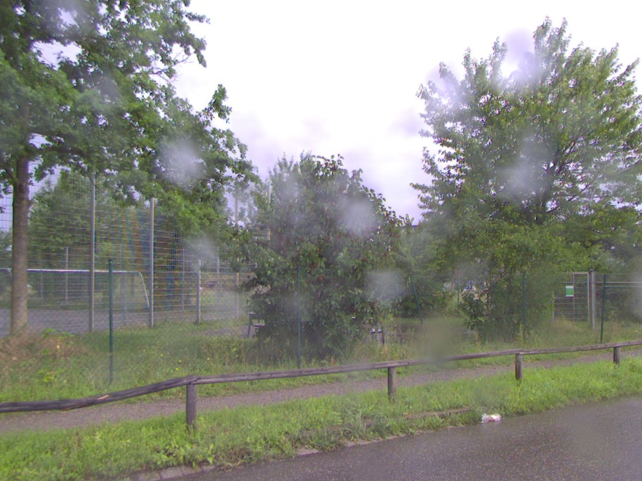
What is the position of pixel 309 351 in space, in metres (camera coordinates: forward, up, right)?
(9.99, -2.03, -0.22)

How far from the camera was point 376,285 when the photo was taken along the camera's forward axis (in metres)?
10.4

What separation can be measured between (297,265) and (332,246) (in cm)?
77

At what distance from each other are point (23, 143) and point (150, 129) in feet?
6.99

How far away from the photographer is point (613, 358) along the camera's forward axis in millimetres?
9004

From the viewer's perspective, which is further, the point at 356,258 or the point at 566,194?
the point at 566,194

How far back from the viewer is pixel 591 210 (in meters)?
18.9

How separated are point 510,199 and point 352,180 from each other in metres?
7.40

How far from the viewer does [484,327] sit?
14.2 metres

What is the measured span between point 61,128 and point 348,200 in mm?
6049

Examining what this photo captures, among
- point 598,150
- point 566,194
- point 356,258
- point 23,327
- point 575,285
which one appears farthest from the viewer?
point 575,285

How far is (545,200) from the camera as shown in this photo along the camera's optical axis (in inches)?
681

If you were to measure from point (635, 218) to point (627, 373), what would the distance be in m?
10.4

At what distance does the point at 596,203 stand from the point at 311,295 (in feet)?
36.3

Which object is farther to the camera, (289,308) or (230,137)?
(230,137)

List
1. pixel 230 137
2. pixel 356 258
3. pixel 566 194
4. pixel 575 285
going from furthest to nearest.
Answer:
1. pixel 575 285
2. pixel 566 194
3. pixel 230 137
4. pixel 356 258

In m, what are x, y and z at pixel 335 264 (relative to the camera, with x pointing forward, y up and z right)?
(9.38, -0.42, 0.25)

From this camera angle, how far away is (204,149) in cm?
1191

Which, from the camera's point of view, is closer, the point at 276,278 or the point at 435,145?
the point at 276,278

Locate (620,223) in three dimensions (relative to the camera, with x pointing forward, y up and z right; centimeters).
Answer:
(1741, 53, 970)

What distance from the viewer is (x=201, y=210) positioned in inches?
430

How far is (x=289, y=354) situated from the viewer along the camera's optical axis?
10237 mm

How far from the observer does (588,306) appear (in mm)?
18142
